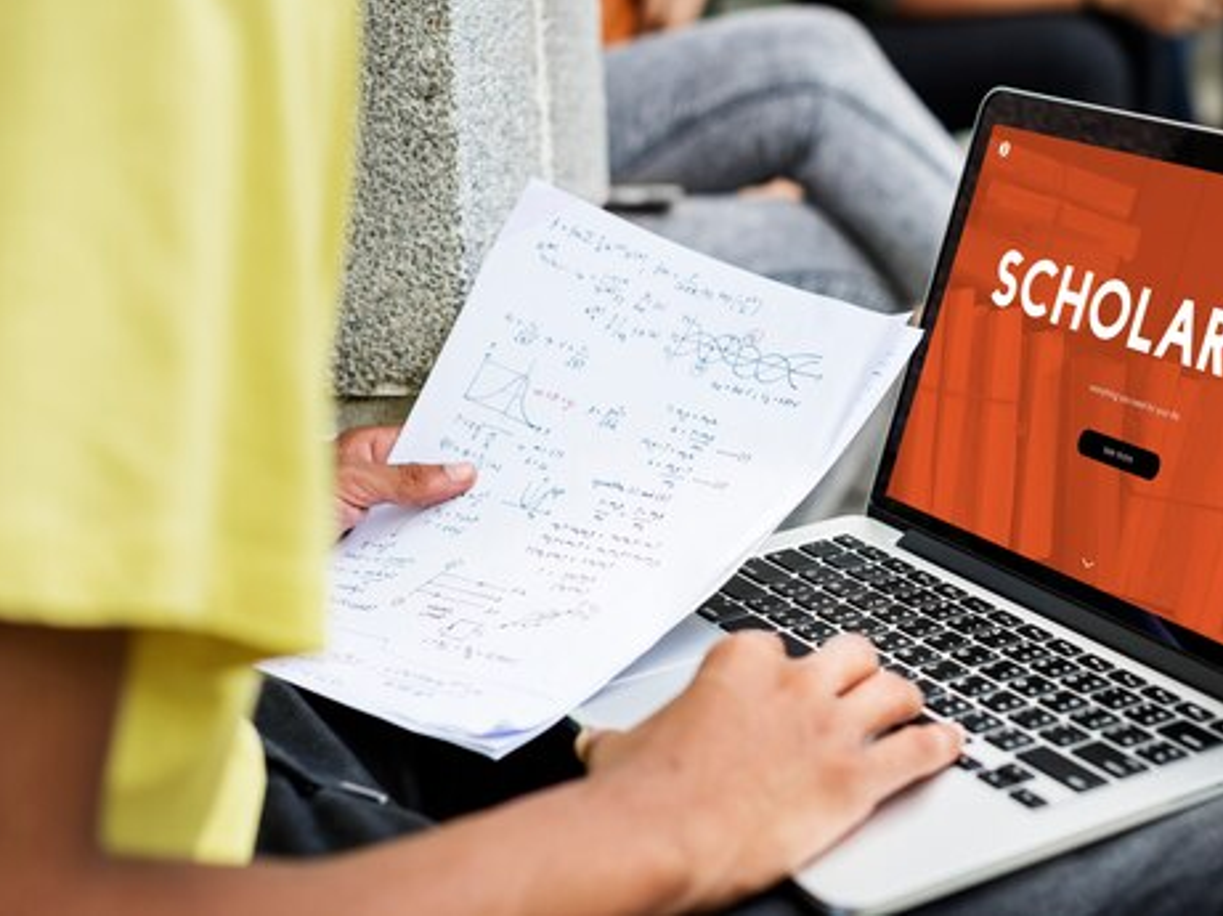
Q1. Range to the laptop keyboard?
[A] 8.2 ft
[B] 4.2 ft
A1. [B] 4.2 ft

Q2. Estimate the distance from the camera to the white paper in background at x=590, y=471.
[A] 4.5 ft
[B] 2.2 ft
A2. [A] 4.5 ft

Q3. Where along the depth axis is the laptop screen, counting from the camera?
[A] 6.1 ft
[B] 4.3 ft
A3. [B] 4.3 ft

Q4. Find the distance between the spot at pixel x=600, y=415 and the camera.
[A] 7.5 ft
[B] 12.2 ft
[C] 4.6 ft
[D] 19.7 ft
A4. [C] 4.6 ft

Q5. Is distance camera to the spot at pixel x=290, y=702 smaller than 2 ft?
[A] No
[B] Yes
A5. [A] No

